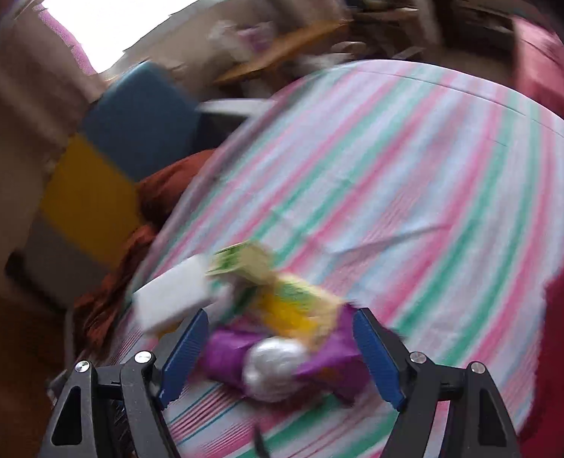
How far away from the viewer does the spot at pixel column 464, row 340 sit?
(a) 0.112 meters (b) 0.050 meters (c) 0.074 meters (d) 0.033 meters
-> a
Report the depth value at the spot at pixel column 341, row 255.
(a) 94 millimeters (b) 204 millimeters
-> b
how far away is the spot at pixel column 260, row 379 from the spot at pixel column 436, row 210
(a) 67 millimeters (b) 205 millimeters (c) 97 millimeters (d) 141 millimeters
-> b
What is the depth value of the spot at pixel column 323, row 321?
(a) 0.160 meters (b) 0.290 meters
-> a
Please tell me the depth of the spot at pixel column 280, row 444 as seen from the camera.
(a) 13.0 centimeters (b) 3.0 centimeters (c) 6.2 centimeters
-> a
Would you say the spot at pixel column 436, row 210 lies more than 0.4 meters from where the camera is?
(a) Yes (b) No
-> b
